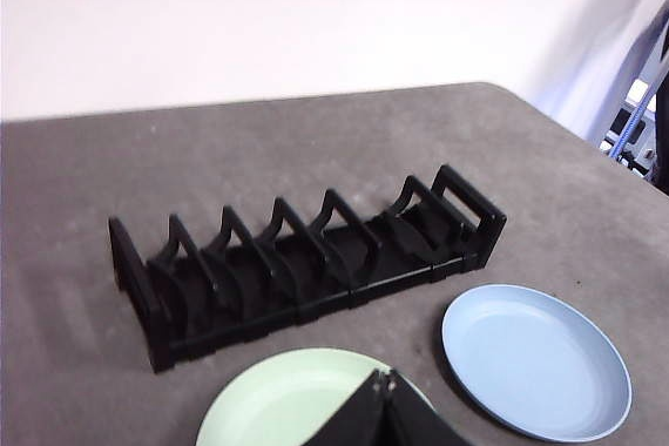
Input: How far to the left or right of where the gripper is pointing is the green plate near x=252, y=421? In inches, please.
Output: Roughly 4.3in to the left for the green plate near x=252, y=421.
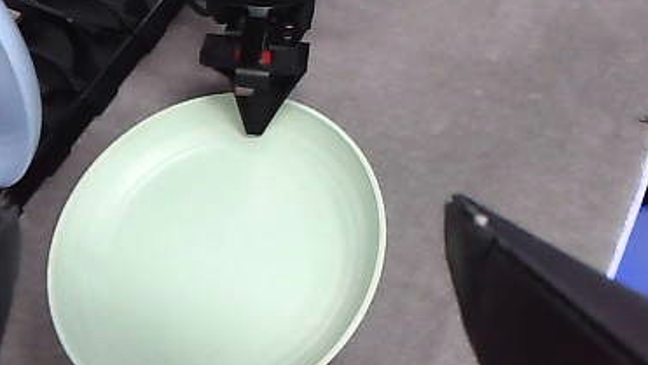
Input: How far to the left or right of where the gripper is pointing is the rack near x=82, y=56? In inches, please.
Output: Roughly 4.2in to the left for the rack near x=82, y=56.
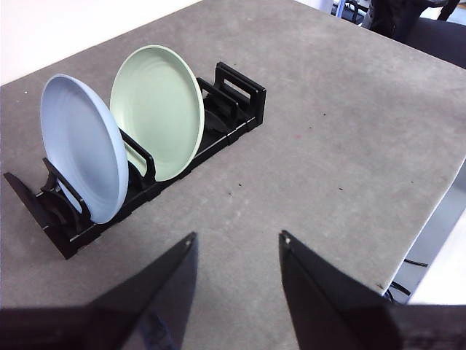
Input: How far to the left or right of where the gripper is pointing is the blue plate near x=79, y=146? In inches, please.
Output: Roughly 9.1in to the left for the blue plate near x=79, y=146.
